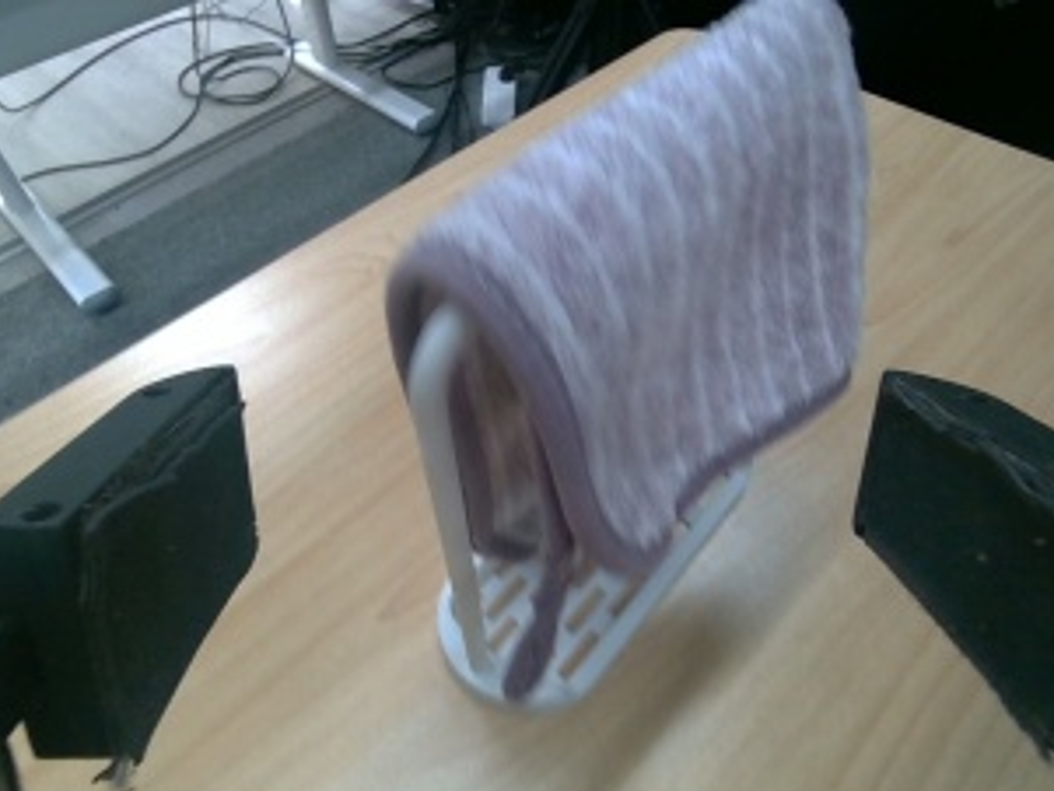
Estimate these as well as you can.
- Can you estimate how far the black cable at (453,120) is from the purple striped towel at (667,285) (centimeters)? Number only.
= 160.7
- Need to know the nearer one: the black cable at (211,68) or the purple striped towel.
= purple striped towel
